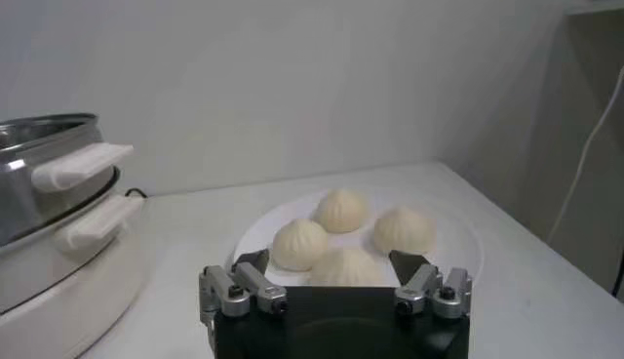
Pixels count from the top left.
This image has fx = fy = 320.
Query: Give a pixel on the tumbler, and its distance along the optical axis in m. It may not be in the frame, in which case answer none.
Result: none
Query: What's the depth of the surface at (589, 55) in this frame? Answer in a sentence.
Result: It's roughly 0.687 metres from the lens.
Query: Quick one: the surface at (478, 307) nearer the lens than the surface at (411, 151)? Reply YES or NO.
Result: YES
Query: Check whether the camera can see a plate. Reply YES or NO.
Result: YES
